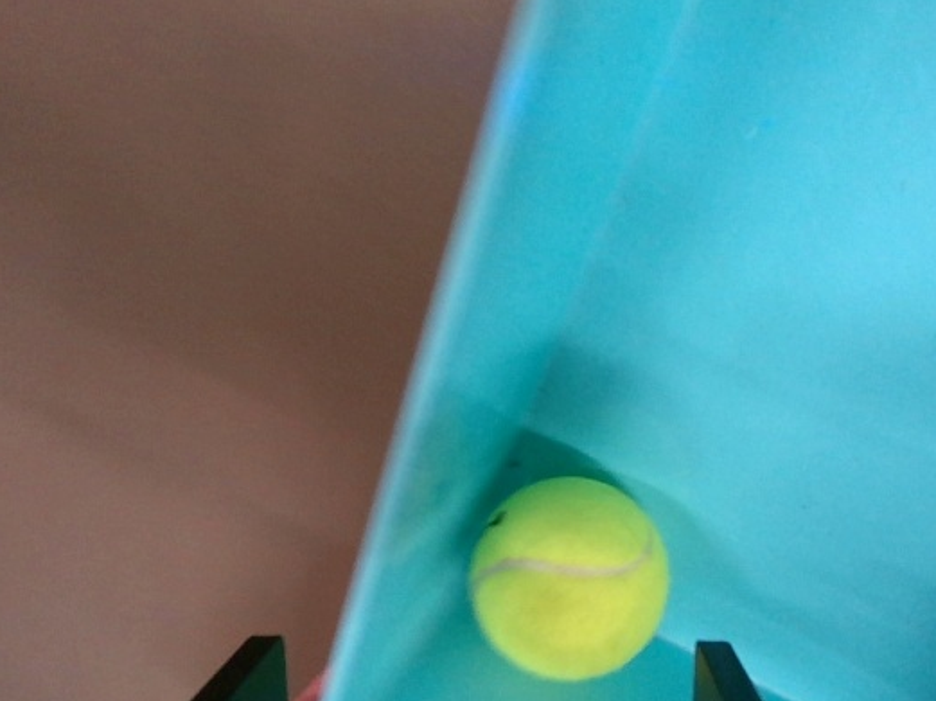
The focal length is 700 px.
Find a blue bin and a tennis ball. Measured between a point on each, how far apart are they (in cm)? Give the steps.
Blue bin: at (778, 274), depth ~ 23.1 cm
Tennis ball: at (570, 561), depth ~ 23.6 cm
Gap in the image plane ~ 11.9 cm
Depth gap = 23.6 - 23.1 = 0.5 cm
Distance = sqrt(gap in the image plane**2 + depth gap**2) = sqrt(11.9**2 + 0.5**2) = 11.9 cm
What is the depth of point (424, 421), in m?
0.164
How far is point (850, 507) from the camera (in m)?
0.256
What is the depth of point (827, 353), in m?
0.236
